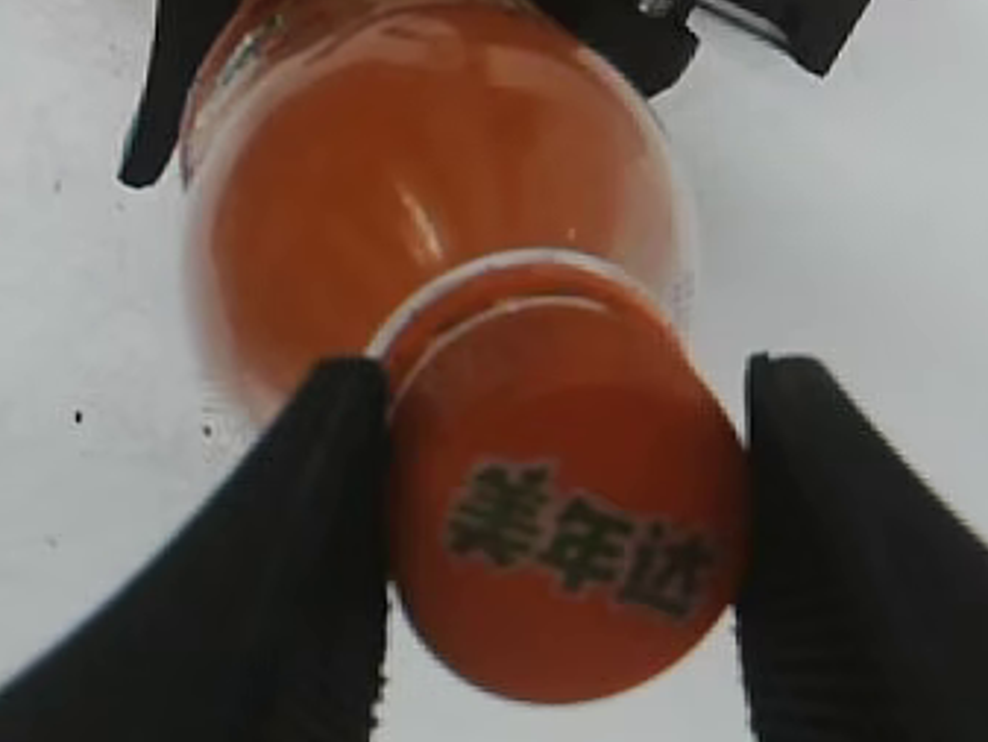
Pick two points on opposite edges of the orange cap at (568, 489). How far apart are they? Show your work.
Physical size ≈ 3.6 cm
Edges: (564, 261), (573, 701)
Size in pixels = √((573 - 564)² + (701 - 261)²) = 440 px
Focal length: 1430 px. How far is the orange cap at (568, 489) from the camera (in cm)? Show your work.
Depth = focal length · physical size / size in pixels = 1430 · 3.6 / 440 = 11.7 cm
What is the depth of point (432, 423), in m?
0.11
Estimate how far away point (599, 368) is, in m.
0.11
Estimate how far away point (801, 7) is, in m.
0.30
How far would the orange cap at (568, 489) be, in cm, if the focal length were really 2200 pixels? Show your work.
Depth = focal length · physical size / size in pixels = 2200 · 3.6 / 440 = 18.0 cm
